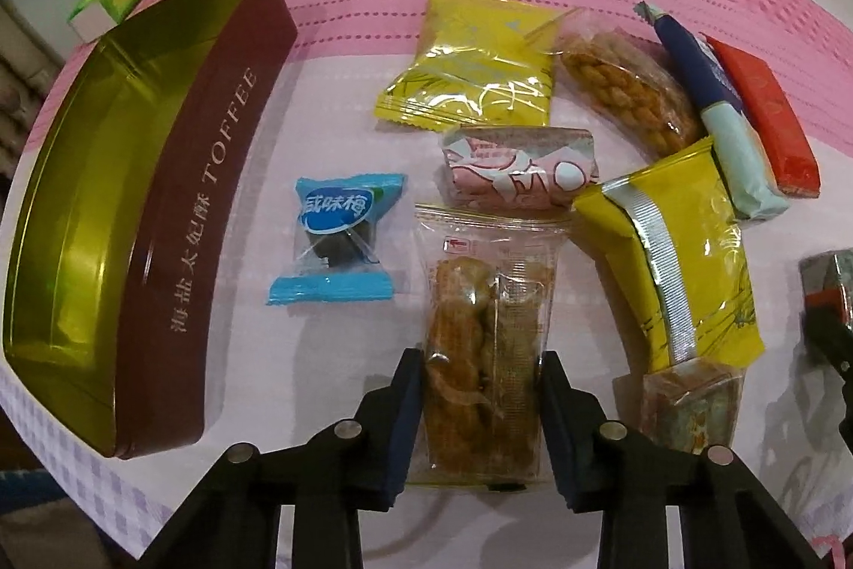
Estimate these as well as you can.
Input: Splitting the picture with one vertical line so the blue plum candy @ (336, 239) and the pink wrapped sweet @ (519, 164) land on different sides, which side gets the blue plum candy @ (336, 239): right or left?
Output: Left.
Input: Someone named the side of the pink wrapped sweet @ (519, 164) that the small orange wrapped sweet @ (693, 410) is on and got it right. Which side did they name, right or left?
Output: Right.
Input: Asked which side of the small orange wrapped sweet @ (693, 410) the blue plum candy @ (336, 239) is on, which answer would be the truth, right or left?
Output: Left.
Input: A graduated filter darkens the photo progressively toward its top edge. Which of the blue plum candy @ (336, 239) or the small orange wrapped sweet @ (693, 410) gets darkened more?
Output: The blue plum candy.
